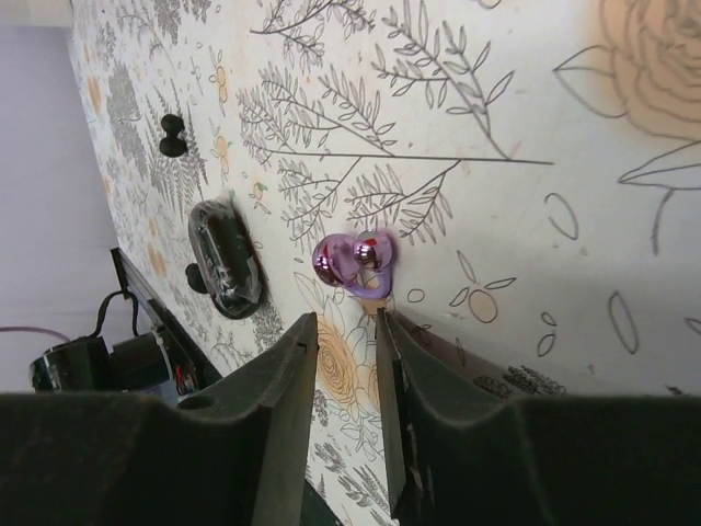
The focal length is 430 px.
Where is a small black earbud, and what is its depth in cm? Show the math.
Position in the image: (171, 147)
Edges: (173, 115), (173, 157)
Apparent size = 157 - 115 = 42 px
Physical size ~ 2.5 cm
Distance from the camera = focal length * physical size / apparent size = 430 * 2.5 / 42 = 25.6 cm
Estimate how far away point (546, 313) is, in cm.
10.0
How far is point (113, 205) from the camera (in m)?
0.633
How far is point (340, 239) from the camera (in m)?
0.146
